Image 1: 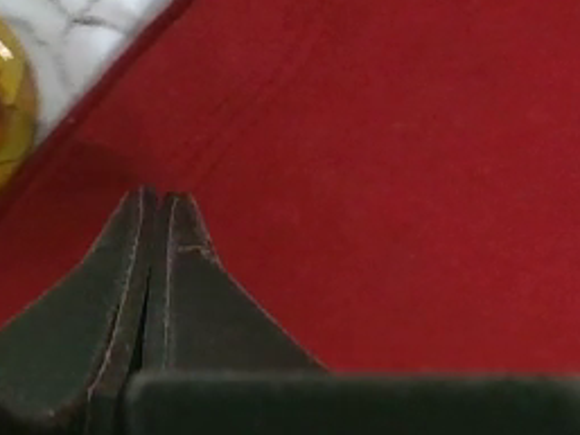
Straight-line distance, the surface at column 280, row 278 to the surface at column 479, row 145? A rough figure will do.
Roughly 0.05 m.

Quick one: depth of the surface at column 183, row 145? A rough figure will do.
Roughly 0.16 m.

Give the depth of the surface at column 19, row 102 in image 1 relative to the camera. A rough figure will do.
Roughly 0.15 m.

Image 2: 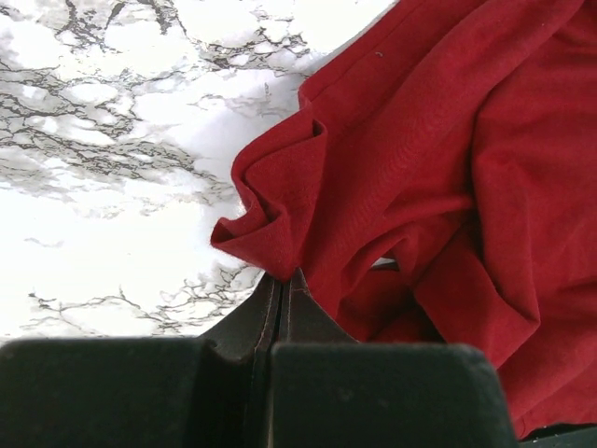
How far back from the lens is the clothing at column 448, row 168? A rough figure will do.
Roughly 0.22 m.

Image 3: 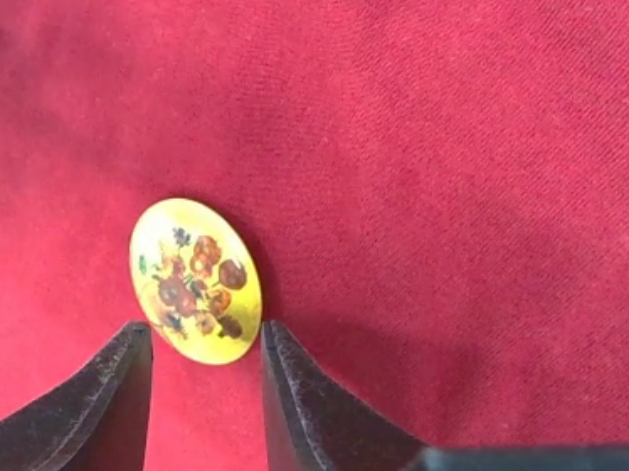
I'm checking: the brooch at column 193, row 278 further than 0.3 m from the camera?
Nope.

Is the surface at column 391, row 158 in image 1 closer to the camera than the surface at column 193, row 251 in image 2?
Yep.

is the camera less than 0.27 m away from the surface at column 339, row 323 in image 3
Yep.

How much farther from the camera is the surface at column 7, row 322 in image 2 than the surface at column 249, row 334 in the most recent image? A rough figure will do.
0.07 m.

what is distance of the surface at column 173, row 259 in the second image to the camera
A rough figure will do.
Roughly 0.23 m.

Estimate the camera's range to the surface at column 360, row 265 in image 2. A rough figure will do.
Roughly 0.20 m.

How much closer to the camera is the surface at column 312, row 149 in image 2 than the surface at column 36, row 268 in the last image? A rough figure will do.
0.04 m.

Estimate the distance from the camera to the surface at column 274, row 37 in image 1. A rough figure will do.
Roughly 0.16 m.

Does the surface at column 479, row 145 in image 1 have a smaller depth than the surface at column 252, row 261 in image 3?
Nope.

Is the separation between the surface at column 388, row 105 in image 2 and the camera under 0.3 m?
Yep.

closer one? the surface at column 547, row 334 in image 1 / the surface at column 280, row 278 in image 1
The surface at column 280, row 278 in image 1.

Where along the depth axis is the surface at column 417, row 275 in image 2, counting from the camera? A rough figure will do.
Roughly 0.23 m.

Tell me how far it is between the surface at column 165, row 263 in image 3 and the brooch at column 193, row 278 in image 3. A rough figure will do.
Roughly 0.01 m.

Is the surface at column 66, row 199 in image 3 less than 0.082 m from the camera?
Nope.

